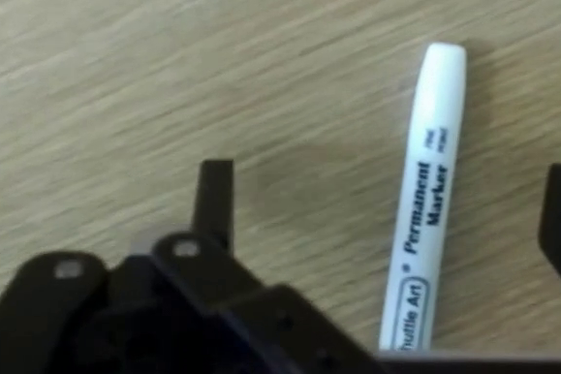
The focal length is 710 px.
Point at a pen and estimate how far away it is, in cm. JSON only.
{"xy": [425, 200], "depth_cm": 16.7}
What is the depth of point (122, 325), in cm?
11.2
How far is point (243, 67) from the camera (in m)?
0.170
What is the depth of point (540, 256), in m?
0.182
